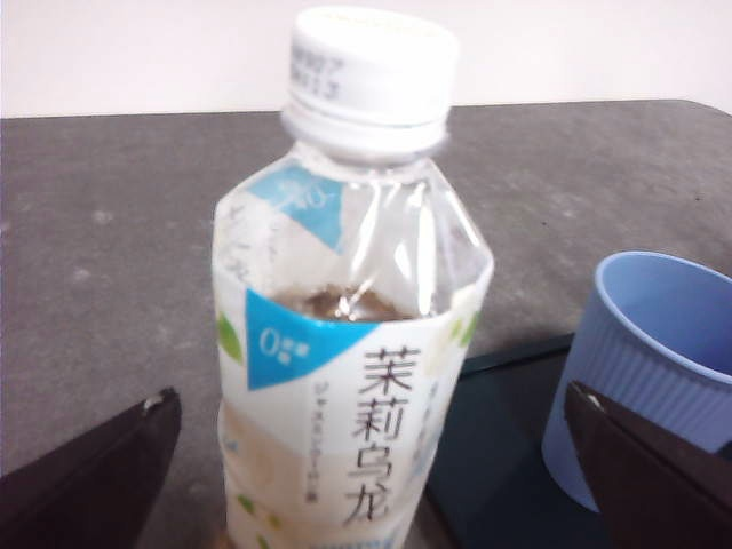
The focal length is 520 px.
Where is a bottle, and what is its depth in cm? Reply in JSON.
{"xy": [355, 262], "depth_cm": 9.8}
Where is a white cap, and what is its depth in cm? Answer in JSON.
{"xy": [372, 71], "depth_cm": 8.4}
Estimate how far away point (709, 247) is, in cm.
50.3
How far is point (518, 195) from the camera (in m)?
0.540
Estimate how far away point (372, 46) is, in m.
0.084
